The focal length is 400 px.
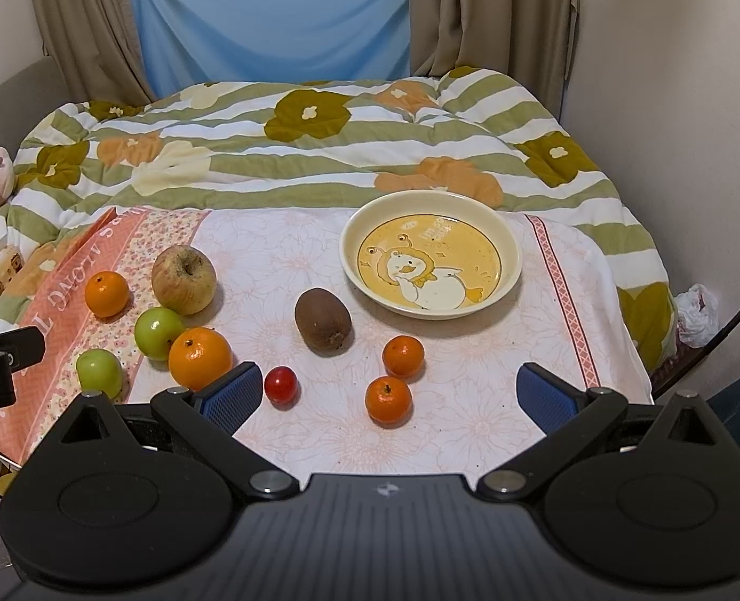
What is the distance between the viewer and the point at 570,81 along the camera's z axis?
1228mm

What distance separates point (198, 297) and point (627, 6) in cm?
133.5

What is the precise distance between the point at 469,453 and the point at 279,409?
168 mm

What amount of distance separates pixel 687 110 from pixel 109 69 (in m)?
2.020

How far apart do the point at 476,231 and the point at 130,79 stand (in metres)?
1.579

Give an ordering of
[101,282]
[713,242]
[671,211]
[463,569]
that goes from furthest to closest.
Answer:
[671,211], [713,242], [101,282], [463,569]

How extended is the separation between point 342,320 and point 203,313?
0.163 m

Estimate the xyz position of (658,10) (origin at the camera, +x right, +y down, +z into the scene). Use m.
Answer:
(0.776, -0.770, 0.634)

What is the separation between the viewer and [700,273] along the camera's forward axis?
73.8cm

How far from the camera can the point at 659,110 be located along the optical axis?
782mm

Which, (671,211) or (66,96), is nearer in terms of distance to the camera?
(671,211)

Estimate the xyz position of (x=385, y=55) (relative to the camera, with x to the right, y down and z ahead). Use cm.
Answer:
(5.5, -98.9, 139.6)

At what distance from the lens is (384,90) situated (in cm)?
117.3

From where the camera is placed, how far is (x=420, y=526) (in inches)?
1.93

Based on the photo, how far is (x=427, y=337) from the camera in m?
0.385

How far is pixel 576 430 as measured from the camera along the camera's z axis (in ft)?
0.232

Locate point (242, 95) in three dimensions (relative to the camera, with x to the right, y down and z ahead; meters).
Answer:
(-0.425, -0.662, 1.131)

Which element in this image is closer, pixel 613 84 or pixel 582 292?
pixel 582 292

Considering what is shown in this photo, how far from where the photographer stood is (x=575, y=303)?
1.327 feet

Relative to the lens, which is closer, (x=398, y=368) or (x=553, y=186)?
(x=398, y=368)

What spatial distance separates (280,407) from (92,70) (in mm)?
1719

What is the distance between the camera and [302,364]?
0.369 m

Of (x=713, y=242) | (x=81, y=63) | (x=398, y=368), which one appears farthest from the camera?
(x=81, y=63)
